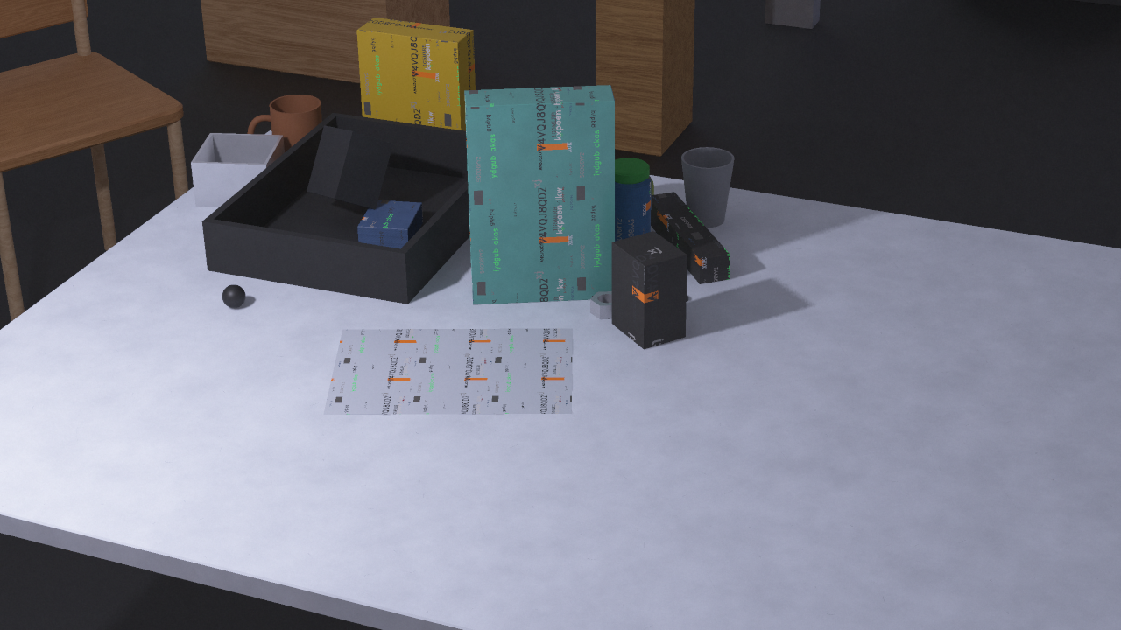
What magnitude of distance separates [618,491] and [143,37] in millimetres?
3695

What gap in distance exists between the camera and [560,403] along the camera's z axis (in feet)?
7.697

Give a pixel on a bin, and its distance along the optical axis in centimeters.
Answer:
(231, 164), 280.8 centimeters

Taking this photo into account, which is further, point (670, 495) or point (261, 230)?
point (261, 230)

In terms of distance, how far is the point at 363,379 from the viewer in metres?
2.403

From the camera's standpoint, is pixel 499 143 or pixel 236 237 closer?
pixel 499 143

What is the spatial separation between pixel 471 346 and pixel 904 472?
58.4cm

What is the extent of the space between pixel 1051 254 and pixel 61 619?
65.44 inches

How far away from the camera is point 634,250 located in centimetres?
244.0

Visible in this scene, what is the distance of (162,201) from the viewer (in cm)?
455.1

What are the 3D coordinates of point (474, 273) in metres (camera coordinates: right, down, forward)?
(-0.113, -0.054, 2.547)

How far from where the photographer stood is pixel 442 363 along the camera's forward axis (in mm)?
2435

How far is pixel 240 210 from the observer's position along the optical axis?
270.4 cm

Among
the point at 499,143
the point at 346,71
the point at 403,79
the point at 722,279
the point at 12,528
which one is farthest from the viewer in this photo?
the point at 346,71

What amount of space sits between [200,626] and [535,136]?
3.720 feet

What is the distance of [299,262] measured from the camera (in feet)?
8.546

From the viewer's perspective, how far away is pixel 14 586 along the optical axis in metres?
3.236

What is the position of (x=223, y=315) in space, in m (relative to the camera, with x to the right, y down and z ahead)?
(-0.441, 0.001, 2.553)
